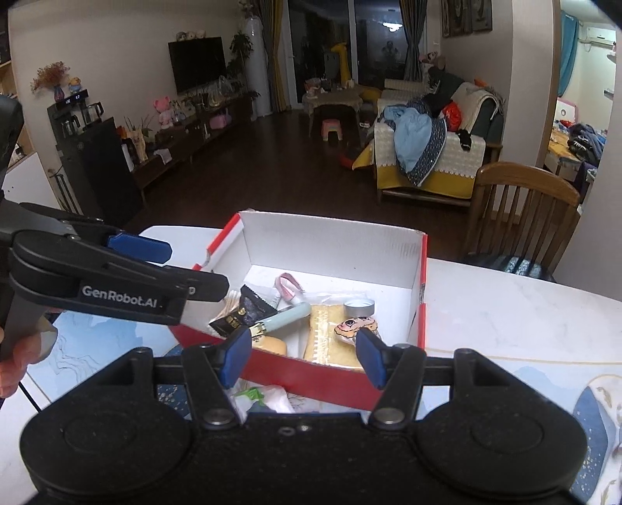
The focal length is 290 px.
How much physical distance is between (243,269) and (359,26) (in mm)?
4632

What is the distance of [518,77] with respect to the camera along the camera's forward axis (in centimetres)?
108.8

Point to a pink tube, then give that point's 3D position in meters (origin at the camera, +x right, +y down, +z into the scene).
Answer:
[288, 286], at (-0.026, 0.032, 0.437)

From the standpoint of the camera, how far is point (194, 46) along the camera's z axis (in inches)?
104.95

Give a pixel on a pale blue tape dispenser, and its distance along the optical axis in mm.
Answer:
[288, 315], 347 mm

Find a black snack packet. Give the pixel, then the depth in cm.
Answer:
(249, 311), 36.2 cm

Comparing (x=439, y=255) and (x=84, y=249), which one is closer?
(x=84, y=249)

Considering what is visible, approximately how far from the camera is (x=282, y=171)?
249.8 cm

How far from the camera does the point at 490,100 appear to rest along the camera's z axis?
1.273 metres

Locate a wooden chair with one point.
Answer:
[521, 210]

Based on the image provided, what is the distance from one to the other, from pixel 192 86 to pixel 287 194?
2.256 metres

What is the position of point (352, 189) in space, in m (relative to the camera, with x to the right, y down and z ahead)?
(0.358, -0.577, 2.152)

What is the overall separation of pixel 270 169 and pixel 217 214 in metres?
0.775

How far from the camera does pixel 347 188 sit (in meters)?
2.159

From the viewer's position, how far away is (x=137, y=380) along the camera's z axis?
0.217 feet

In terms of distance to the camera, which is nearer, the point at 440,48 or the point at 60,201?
the point at 60,201

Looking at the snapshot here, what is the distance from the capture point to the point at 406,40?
125.20 inches

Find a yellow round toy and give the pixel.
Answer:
(270, 344)

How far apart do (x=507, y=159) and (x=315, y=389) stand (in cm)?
194.6

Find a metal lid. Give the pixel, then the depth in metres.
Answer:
[360, 307], 0.344 metres

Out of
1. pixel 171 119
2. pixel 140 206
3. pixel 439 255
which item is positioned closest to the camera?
pixel 439 255

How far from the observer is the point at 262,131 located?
11.617 feet

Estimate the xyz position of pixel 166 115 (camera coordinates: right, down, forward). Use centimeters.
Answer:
(-155.8, -168.1, 266.4)
